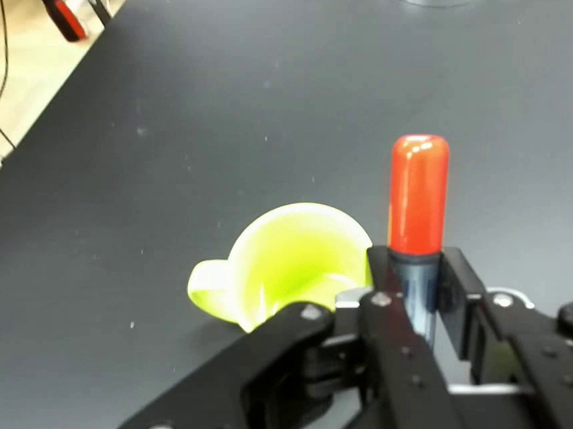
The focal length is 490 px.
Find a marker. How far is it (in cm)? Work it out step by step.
Position in the image: (422, 150)
Opposite edges: (388, 237), (442, 241)
Span in pixels = sqrt((442 - 388)**2 + (241 - 237)**2) = 54 px
Actual span ~ 1.8 cm
Distance = focal length * actual span / span in pixels = 490 * 1.8 / 54 = 16.3 cm
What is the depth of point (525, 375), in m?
0.093
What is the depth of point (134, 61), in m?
0.516
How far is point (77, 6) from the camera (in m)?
0.628
